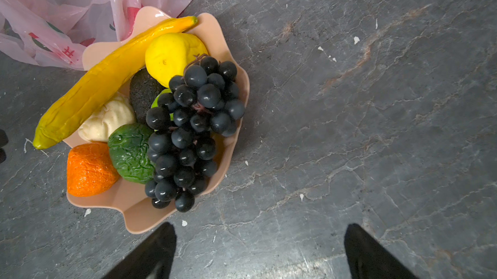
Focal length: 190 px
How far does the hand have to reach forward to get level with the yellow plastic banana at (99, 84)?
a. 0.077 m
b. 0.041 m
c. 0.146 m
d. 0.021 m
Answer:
c.
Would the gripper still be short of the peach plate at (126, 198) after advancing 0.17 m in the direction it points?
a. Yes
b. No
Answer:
b.
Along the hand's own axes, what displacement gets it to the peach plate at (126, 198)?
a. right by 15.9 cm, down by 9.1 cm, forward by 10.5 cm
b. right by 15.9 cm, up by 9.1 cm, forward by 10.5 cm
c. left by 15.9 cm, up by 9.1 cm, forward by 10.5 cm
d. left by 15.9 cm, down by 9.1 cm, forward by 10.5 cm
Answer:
d.
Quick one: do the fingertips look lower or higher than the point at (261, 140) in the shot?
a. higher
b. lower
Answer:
b.
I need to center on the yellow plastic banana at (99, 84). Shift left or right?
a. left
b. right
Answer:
a.
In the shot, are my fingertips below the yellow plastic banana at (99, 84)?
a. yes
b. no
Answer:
a.
